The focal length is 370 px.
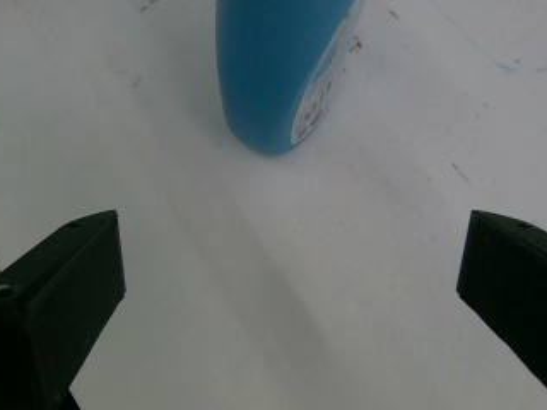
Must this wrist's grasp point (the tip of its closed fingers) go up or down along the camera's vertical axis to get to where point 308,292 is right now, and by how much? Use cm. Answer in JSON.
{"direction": "down", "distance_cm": 4.0}

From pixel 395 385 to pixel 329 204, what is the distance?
98mm

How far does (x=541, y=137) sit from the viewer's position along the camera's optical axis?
217 mm

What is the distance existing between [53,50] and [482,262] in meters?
0.253

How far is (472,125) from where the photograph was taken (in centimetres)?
21.8

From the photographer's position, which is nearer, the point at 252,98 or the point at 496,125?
the point at 252,98

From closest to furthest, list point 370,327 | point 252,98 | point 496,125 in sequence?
point 252,98 → point 370,327 → point 496,125

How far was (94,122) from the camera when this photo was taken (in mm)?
214

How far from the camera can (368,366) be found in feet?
0.626

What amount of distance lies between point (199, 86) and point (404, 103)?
0.121 m

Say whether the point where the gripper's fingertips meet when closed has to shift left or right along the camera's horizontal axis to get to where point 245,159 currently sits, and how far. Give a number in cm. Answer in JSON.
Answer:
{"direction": "left", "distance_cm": 2.0}

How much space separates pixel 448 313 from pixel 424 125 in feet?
0.342

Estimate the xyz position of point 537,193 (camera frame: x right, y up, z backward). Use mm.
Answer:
(145, 6, -211)

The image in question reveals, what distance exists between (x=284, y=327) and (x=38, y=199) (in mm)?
155

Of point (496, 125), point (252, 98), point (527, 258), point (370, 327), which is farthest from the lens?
point (496, 125)

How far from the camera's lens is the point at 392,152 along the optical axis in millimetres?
214

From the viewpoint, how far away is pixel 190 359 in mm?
190

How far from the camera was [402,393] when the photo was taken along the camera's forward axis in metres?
0.188

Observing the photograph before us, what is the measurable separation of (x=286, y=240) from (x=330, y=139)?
2.50 inches

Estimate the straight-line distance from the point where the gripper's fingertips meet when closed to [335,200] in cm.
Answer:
10.0

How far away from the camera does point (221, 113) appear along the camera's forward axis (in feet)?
0.709

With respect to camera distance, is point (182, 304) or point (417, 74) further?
point (417, 74)

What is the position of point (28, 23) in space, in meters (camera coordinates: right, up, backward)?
(-0.155, 0.115, -0.226)

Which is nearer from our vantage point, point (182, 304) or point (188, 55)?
point (182, 304)

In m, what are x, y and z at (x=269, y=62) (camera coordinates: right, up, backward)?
(-0.002, 0.051, -0.132)

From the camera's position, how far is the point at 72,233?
80 millimetres

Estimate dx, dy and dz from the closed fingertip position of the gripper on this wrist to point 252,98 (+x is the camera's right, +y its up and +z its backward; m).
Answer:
(-0.012, 0.050, -0.038)
